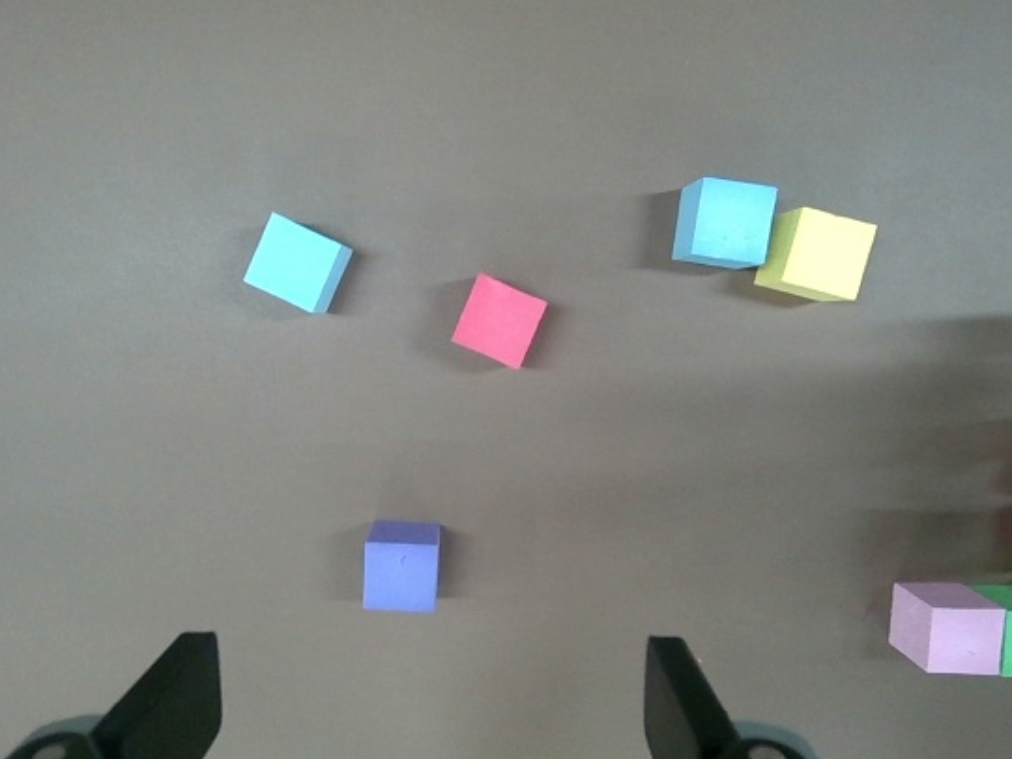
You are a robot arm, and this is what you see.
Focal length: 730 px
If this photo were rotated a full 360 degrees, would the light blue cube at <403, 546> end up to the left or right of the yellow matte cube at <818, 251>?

left

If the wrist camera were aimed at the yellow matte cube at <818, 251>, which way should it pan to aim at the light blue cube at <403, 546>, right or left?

left

